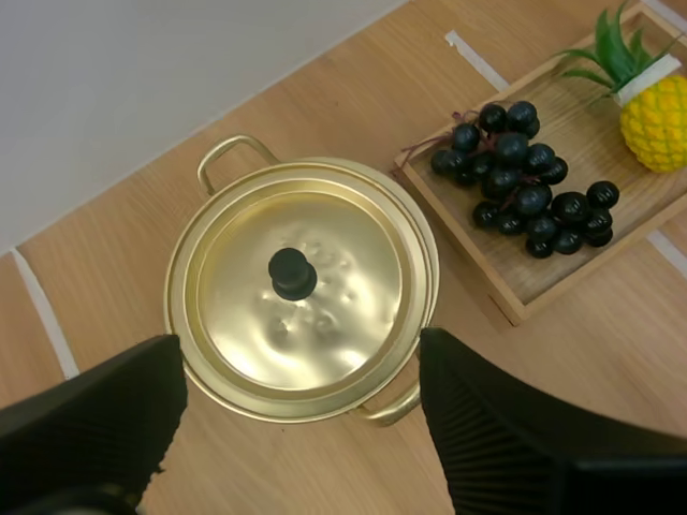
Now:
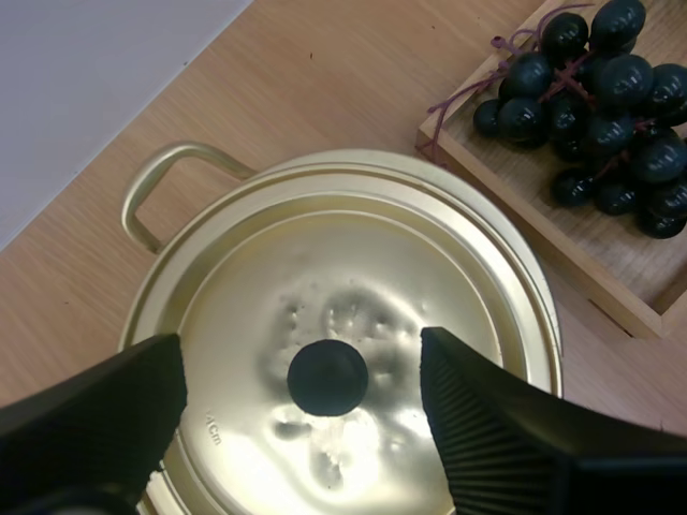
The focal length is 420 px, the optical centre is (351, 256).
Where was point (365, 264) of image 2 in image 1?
[331, 224]
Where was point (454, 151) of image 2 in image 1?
[412, 177]
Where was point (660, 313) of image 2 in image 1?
[525, 305]
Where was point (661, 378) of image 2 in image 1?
[527, 357]
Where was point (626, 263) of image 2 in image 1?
[515, 273]
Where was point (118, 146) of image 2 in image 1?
[197, 138]
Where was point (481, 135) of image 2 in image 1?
[435, 172]
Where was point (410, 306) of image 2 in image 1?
[351, 252]
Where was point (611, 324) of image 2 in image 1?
[500, 315]
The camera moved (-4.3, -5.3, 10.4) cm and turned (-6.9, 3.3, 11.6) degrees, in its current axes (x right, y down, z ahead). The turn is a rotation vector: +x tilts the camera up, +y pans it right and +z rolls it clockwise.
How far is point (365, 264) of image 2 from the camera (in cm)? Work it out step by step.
Same point in image 1: (331, 224)
Lens distortion: small
With the camera's turn undone = (331, 224) rotated by (6.9, -3.3, -11.6) degrees = (295, 180)
Shift in y = 180 - 264 = -84 px
Pixels from centre = 180 - 256 = -76 px
Depth = (focal length * move down - pixels from centre * move ahead) / shift = (420 * (-5.3) - (-76) * 10.4) / (-84) = (-2226 - (-790.4)) / (-84) = -1435.6 / (-84) = 17.1 cm
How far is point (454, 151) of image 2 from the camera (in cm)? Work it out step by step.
Same point in image 1: (412, 177)
Lens distortion: small
With the camera's turn undone = (412, 177) rotated by (6.9, -3.3, -11.6) degrees = (366, 115)
Shift in x = 366 - 454 = -88 px
Pixels from centre = 366 - 351 = 15 px
Depth = (focal length * move right - pixels from centre * move ahead) / shift = (420 * (-4.3) - 15 * 10.4) / (-88) = (-1806 - 156) / (-88) = -1962 / (-88) = 22.3 cm
